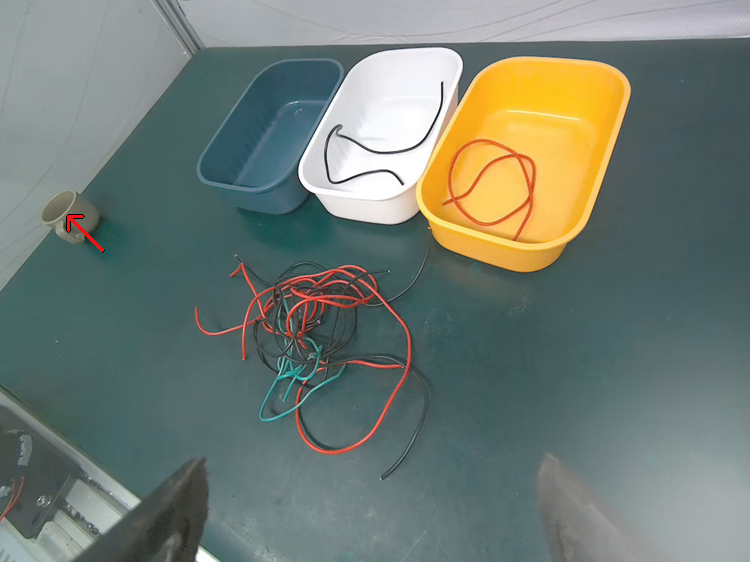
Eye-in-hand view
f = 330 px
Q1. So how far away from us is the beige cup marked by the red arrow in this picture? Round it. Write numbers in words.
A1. Fifty-three centimetres.

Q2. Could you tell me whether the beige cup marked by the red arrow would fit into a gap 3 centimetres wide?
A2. No.

